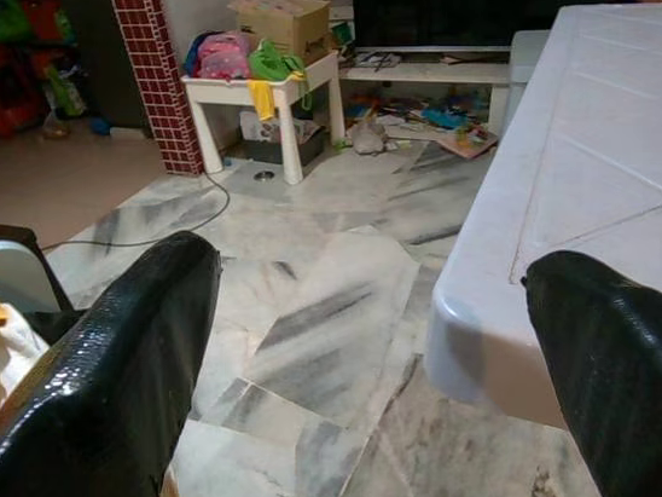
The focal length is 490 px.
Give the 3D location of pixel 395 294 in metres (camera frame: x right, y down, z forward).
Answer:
(0.178, 0.129, 1.321)

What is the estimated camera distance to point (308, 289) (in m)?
1.370

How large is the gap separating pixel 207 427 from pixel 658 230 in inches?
38.85

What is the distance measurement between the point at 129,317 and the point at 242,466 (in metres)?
0.996

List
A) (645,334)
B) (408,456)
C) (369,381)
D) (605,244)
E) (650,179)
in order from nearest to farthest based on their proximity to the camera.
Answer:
(645,334), (605,244), (650,179), (408,456), (369,381)

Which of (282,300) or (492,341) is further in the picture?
(282,300)

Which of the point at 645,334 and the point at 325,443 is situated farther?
the point at 325,443

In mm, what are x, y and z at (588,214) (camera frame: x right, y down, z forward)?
(137, -18, 253)

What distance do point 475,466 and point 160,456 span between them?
3.209 feet

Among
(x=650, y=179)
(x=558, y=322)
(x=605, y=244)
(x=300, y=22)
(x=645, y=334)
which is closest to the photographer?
(x=645, y=334)

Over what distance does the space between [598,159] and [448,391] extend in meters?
0.206

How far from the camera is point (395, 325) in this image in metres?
1.226

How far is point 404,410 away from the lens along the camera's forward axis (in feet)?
3.362

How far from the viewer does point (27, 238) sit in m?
0.936

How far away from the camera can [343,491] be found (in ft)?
2.948

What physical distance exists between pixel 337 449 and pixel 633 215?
0.843m

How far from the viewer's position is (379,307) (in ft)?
4.222

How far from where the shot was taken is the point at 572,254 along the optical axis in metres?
0.095

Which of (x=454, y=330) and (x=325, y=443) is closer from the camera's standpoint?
(x=454, y=330)

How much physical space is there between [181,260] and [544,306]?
0.070 meters

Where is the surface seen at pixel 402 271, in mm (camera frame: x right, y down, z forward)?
(210, 69, 1399)

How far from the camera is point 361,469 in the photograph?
3.048 feet

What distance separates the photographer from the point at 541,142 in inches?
13.03
